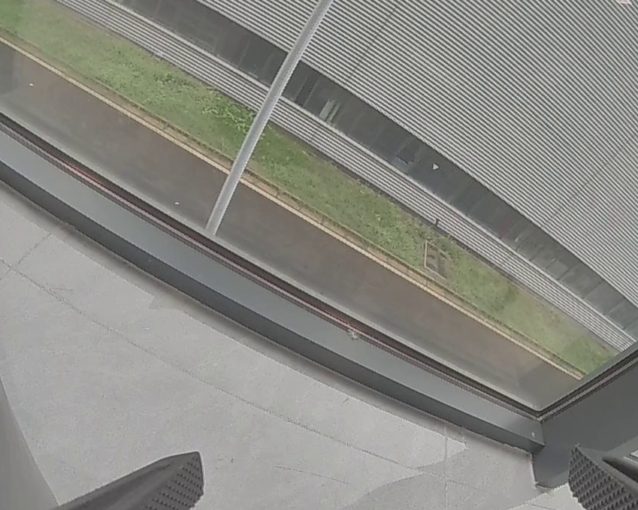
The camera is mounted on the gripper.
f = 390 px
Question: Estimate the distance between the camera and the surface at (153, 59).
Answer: The picture puts the surface at (153, 59) at a depth of 49.4 centimeters.

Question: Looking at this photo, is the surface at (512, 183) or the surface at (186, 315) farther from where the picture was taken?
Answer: Depth comparison of the surface at (512, 183) and the surface at (186, 315): the farther is the surface at (186, 315).

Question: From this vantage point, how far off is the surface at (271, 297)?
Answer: The range from the camera to the surface at (271, 297) is 65.9 centimeters.

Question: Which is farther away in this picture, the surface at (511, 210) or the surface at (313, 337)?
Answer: Between the surface at (511, 210) and the surface at (313, 337), the object deeper in the scene is the surface at (313, 337).

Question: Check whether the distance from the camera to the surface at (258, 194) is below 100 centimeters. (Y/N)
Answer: Y

